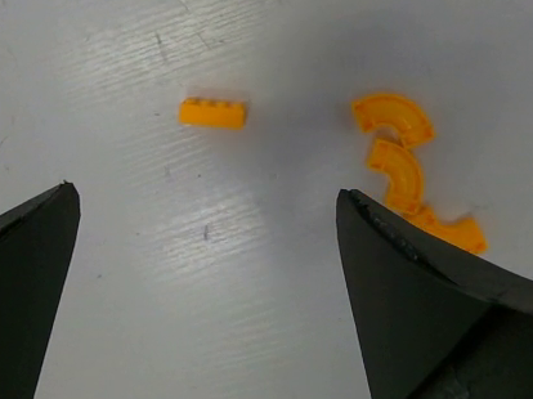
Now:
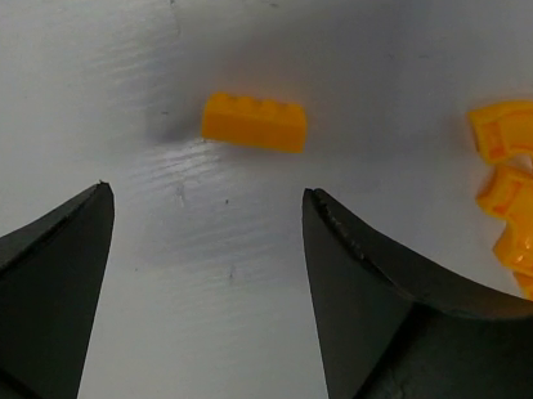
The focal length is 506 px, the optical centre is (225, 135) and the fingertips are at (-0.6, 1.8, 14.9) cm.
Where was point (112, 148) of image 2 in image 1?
[121, 141]
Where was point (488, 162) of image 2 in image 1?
[362, 132]
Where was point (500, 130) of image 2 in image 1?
[367, 110]
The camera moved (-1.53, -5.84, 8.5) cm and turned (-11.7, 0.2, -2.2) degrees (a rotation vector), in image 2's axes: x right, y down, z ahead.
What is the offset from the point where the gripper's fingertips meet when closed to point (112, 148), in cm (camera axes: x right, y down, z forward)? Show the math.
In image 1: (121, 141)
Lens distortion: small
Without the rotation = (121, 141) rotated by (11.7, -0.2, 2.2) degrees = (119, 32)
Disparity in y = 32 - 148 = -116 px
Pixels from centre = 32 - 135 = -103 px
Depth = (focal length · move down - pixels from centre · move ahead) / disparity = (506 · (-5.84) - (-103) · 8.5) / (-116) = (-2955.04 - (-875.5)) / (-116) = -2079.54 / (-116) = 17.9 cm
Right of the camera = (x - centre x) · depth / focal length = (112 - 225) · 17.9 / 506 = -4.0 cm
Down from the camera = (y - centre y) · depth / focal length = (148 - 135) · 17.9 / 506 = 0.5 cm
From the fingertips = (right, down, depth) - fingertips = (-4.0, 0.5, 17.9) - (-0.6, 1.8, 14.9) = (-3.4, -1.3, 3.0) cm
Is that point where the fingertips would close? no
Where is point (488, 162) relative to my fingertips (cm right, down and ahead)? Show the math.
In image 1: (362, 132)
Lens distortion: small
Without the rotation = (362, 132) rotated by (11.7, -0.2, 2.2) degrees = (365, 33)
Disparity in y = 33 - 162 = -129 px
Pixels from centre = 33 - 135 = -102 px
Depth = (focal length · move down - pixels from centre · move ahead) / disparity = (506 · (-5.84) - (-102) · 8.5) / (-129) = (-2955.04 - (-867)) / (-129) = -2088.04 / (-129) = 16.2 cm
Right of the camera = (x - centre x) · depth / focal length = (488 - 225) · 16.2 / 506 = 8.4 cm
Down from the camera = (y - centre y) · depth / focal length = (162 - 135) · 16.2 / 506 = 0.9 cm
From the fingertips = (right, down, depth) - fingertips = (8.4, 0.9, 16.2) - (-0.6, 1.8, 14.9) = (9.0, -0.9, 1.3) cm
Is that point where the fingertips would close? no
